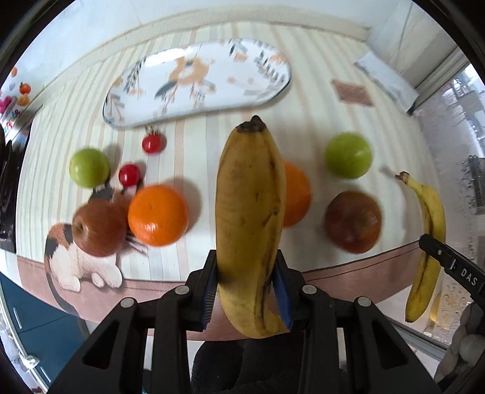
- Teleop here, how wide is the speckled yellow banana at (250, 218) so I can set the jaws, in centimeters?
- 3.3 cm
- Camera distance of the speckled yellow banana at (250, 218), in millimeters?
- 78 mm
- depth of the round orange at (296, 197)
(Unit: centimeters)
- 15.6 cm
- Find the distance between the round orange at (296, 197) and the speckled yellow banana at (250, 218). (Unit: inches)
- 3.5 in
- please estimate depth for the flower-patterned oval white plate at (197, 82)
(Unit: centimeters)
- 21.9 cm
